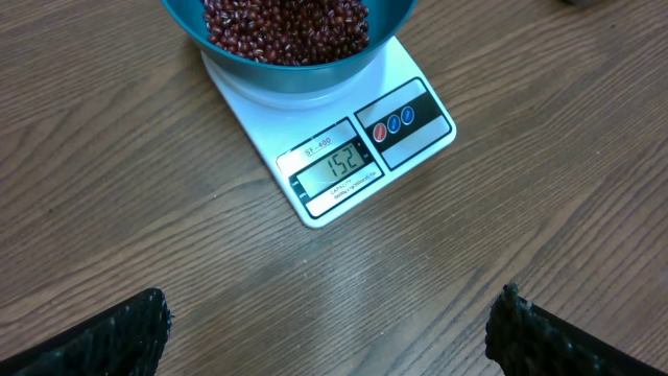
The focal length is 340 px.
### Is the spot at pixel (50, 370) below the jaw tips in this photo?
Yes.

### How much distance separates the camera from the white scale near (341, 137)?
The distance between the lens and the white scale is 10.5 inches.

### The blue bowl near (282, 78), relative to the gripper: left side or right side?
Relative to the end effector, the blue bowl falls on the left.

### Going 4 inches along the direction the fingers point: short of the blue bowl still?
yes

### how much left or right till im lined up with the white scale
The side offset from the fingertips to the white scale works out to 0.2 inches to the right.

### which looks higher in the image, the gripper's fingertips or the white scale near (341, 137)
In the image, the white scale near (341, 137) appears higher than the gripper's fingertips.

